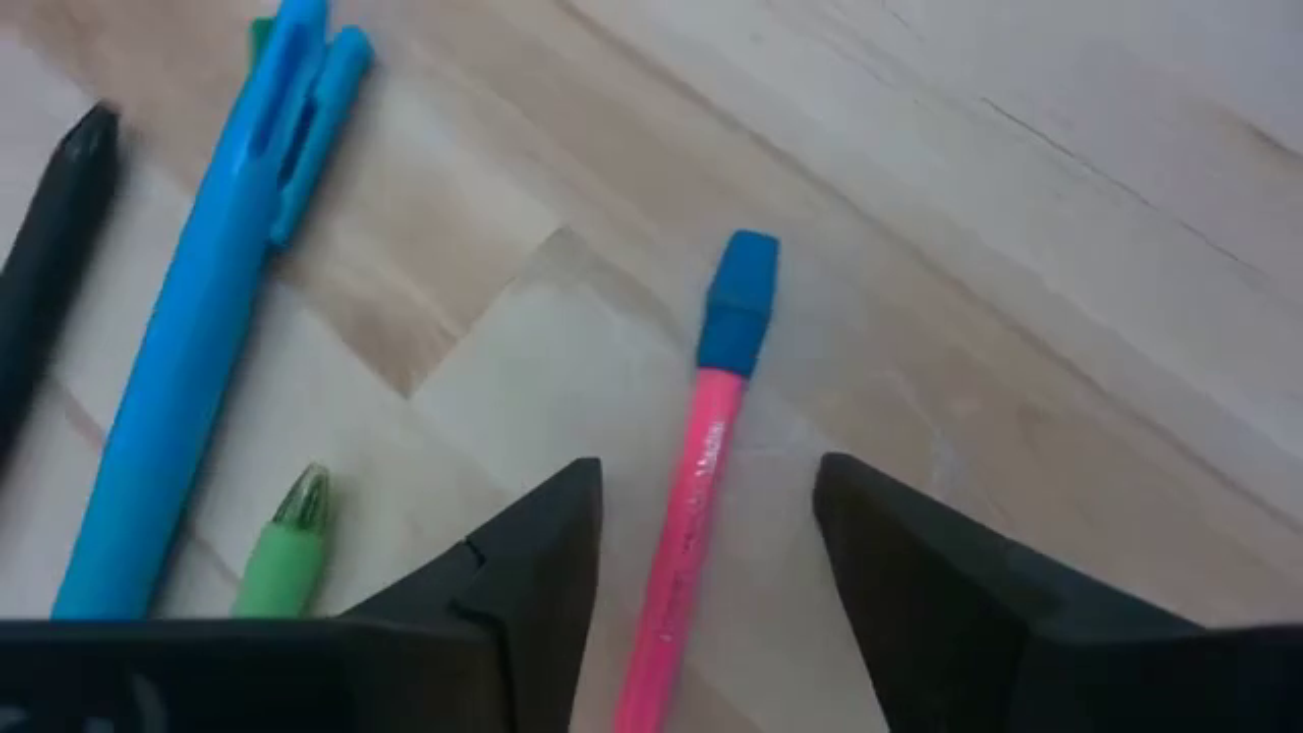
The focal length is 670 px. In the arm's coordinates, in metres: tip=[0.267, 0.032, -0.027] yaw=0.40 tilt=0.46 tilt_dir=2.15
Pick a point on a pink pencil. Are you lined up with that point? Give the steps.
Pink pencil: at (701, 459)
Where the gripper would land: (719, 483)
Offset right in the picture ≈ -0.003 m
Offset up in the picture ≈ 0.004 m
Picture right, in the arm's axes = (cos(yaw), sin(yaw)) = (cos(0.40), sin(0.40)) = (0.921, 0.389)
Picture up, in the arm's axes = (-sin(yaw), cos(yaw)) = (-0.389, 0.921)
Move = offset right * picture right + offset up * picture up = -0.003 * (0.921, 0.389) + 0.004 * (-0.389, 0.921) = (-0.004, 0.003) m
Goal = tip + move = (0.267, 0.032) + (-0.004, 0.003) = (0.263, 0.035) m
Length of the move = sqrt((-0.004)^2 + 0.003^2) = 0.005 m
Lined up (within 0.02 m)? 0.005 < 0.02, so yes
